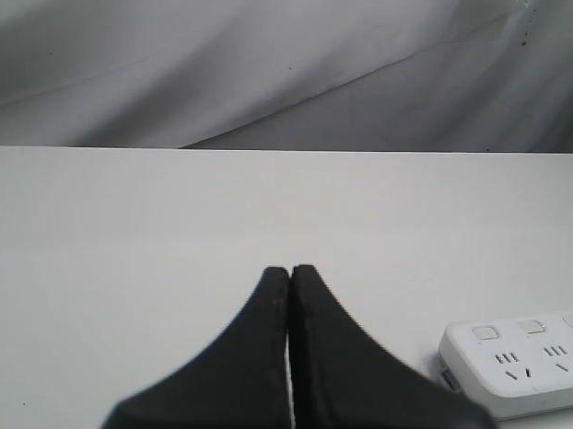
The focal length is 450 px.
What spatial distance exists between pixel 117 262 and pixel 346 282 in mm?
223

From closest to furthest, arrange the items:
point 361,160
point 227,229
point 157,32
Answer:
point 227,229, point 361,160, point 157,32

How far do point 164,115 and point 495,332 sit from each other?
72.0cm

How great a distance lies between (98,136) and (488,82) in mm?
833

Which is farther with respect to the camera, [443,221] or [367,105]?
[367,105]

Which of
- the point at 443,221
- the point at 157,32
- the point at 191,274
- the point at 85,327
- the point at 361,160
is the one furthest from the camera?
the point at 157,32

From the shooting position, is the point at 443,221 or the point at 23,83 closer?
the point at 443,221

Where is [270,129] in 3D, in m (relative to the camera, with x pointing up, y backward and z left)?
(0.180, -0.948, 0.034)

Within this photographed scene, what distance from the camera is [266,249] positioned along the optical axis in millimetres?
479

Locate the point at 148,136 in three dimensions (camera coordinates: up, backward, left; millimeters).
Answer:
(155, -899, 274)

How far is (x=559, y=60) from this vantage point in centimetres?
100.5

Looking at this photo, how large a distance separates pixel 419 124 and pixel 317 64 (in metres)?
0.287

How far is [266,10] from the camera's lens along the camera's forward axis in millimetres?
820

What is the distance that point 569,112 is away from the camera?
1.079 m

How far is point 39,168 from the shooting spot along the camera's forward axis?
1.981 ft

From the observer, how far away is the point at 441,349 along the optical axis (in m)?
0.354

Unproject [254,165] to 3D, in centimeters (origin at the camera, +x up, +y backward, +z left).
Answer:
(7.2, -65.9, 4.6)

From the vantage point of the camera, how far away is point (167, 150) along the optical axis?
0.683 m

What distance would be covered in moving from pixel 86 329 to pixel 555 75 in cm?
108.5

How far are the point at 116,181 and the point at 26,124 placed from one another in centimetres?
38.2

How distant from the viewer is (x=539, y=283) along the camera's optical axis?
46.0 centimetres

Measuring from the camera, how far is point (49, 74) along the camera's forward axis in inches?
31.52

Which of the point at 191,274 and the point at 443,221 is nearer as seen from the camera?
the point at 191,274
